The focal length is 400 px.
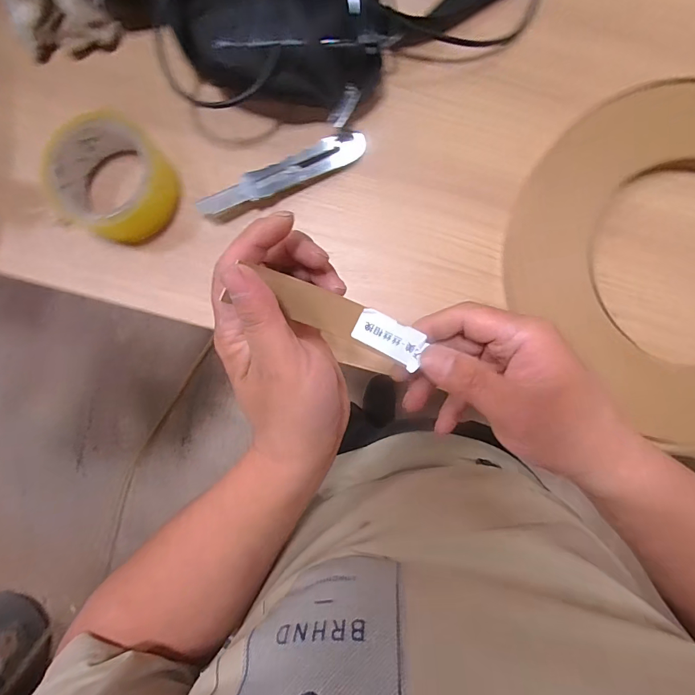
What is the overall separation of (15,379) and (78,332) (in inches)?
10.17

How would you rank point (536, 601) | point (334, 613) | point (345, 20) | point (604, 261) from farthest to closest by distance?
point (604, 261) > point (345, 20) > point (536, 601) > point (334, 613)

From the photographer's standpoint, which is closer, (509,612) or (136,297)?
(509,612)

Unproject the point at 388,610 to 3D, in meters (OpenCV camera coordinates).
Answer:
(0.019, 0.118, 0.181)

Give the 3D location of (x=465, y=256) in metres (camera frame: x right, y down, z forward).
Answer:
(0.111, -0.085, 0.378)

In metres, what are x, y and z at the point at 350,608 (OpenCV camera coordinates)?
(0.001, 0.119, 0.183)

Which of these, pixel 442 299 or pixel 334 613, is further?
pixel 442 299

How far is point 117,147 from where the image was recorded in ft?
1.263

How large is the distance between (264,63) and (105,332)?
1211mm

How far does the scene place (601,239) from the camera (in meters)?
0.370

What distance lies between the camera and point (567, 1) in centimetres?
38.6

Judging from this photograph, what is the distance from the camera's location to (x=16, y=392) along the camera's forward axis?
1.306 meters

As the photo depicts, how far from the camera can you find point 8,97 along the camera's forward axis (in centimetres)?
40.2

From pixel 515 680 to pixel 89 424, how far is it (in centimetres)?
143.4

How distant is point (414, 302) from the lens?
1.253 feet

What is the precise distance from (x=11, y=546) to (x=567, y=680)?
1640mm

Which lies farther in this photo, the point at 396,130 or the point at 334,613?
the point at 396,130

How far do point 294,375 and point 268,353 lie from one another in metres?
0.017

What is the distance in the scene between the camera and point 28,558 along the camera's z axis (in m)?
1.227

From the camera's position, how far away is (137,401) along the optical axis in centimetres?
127.8

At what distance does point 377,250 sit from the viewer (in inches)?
15.06

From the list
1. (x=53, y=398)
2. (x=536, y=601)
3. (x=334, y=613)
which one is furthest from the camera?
(x=53, y=398)

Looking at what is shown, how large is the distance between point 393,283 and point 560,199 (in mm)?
167
